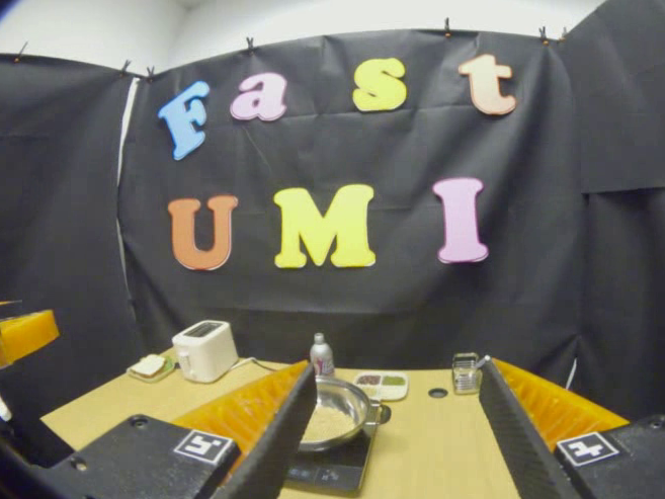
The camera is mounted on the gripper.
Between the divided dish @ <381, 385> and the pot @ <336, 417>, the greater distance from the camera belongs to the divided dish.
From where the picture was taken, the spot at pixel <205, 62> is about 1248 mm away.
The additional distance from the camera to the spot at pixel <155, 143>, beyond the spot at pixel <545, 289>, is 359 mm.
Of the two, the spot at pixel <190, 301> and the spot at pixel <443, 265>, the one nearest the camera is the spot at pixel <443, 265>.
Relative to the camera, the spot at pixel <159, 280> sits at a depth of 1253 mm.
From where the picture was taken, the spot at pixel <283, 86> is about 1183 mm away.
